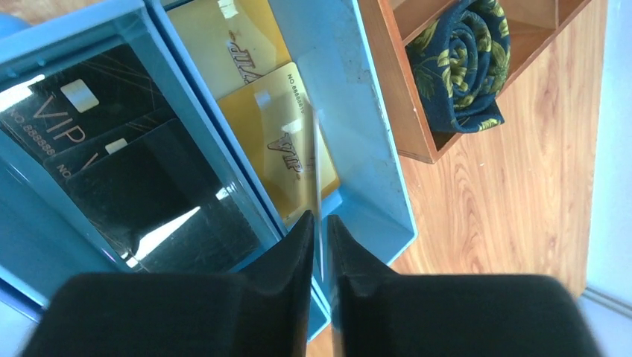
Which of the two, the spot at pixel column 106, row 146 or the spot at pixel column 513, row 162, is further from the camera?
The spot at pixel column 513, row 162 sits farther back.
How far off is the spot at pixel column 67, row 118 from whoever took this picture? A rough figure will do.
Somewhere near 0.13 metres.
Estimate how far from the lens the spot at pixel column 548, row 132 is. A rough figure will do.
I'd estimate 0.43 metres.
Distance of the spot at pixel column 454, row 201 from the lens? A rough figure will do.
That's 0.35 metres.
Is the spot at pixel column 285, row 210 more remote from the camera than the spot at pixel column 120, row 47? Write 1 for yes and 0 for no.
1
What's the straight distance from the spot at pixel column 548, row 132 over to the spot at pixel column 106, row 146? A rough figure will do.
Roughly 0.49 metres.
